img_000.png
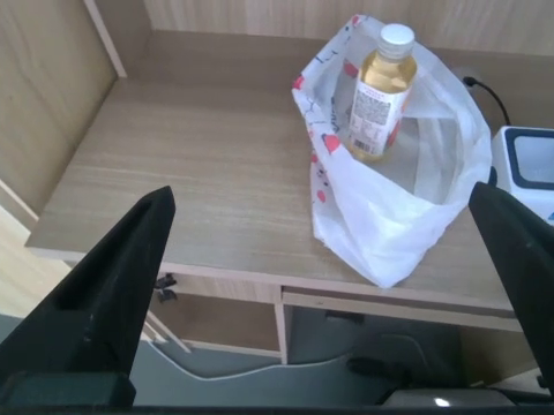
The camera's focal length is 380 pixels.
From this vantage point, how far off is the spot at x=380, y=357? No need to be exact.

The camera is 1001 mm from the spot at x=380, y=357.

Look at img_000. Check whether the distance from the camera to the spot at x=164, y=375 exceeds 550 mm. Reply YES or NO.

YES

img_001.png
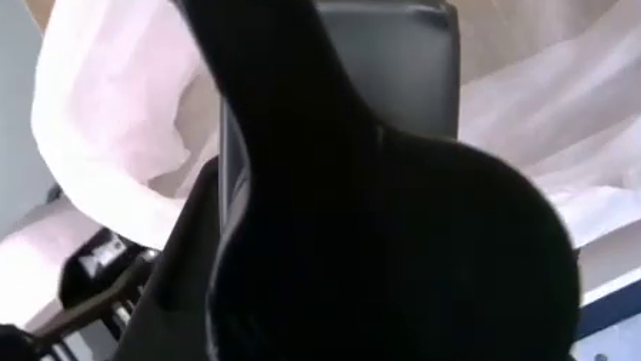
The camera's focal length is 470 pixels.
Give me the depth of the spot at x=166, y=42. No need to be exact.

Close to 217 mm.

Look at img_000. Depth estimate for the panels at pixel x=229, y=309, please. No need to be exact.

966 mm or so.

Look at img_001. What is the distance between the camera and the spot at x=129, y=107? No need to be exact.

Estimated at 204 mm.

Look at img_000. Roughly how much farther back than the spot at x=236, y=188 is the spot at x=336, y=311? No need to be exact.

Just about 579 mm.

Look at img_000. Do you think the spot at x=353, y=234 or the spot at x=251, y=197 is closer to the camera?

The spot at x=353, y=234 is closer.

